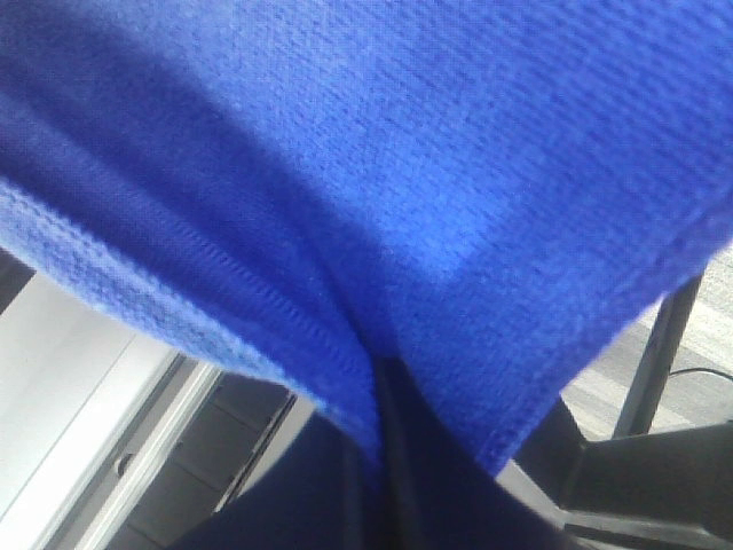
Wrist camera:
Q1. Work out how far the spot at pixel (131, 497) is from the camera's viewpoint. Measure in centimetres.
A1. Looks like 33.5 cm.

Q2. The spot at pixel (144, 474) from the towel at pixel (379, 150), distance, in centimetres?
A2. My estimate is 30.0 cm.

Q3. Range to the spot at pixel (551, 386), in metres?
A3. Maybe 0.103 m.

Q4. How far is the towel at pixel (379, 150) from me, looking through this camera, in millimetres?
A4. Looks like 110 mm.

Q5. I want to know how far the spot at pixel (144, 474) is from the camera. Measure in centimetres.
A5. About 33.6 cm from the camera.

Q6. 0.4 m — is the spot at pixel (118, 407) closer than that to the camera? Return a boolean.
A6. true

